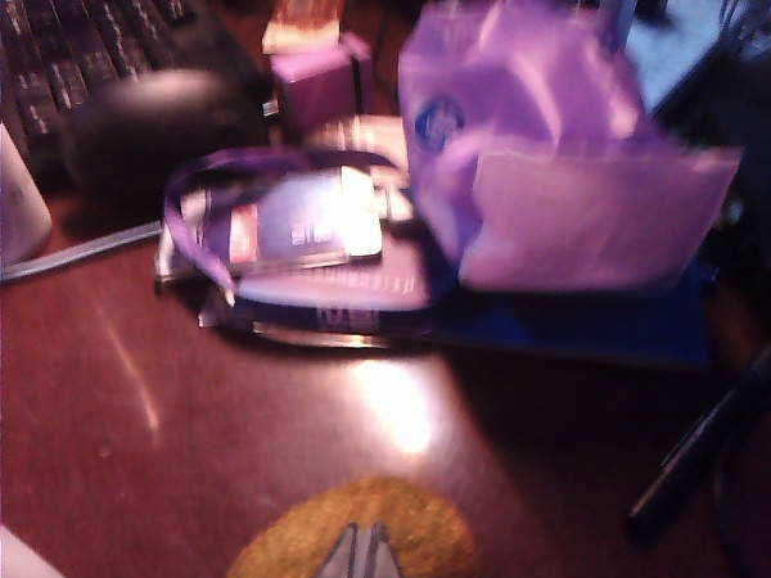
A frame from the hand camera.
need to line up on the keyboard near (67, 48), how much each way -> left by 0.222 meters; up by 0.027 meters
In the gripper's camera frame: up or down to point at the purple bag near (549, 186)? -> up
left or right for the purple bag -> right
